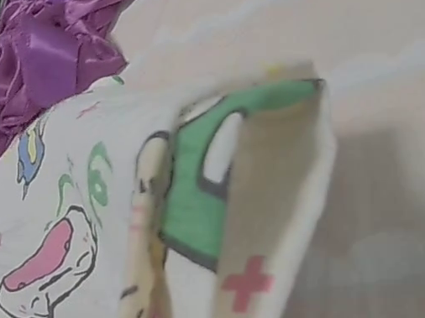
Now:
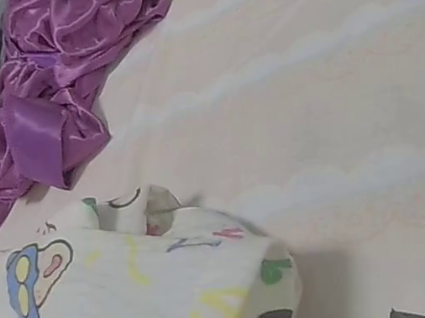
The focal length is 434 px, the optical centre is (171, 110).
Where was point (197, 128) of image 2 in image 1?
[228, 41]
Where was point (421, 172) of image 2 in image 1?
out of view
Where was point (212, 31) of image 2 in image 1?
out of view
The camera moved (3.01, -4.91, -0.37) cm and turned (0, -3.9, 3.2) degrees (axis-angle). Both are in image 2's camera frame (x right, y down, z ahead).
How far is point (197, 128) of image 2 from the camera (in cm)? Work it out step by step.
Match in image 1: (228, 41)
Lens distortion: small
Corrected for the turn = (228, 41) rotated by (0, 3.9, -3.2) degrees = (254, 36)
Shift in y = 36 − 128 = -92 px
Pixels from centre = 36 − 110 = -74 px
Depth = (focal length × move down − pixels from centre × move ahead) / shift = (434 × (-4.91) − (-74) × (-0.37)) / (-92) = (-2130.94 − 27.38) / (-92) = -2158.32 / (-92) = 23.5 cm
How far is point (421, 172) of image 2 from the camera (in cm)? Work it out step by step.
Match in image 1: out of view, so can't triangulate
Depth by eye ≈ 13.3 cm
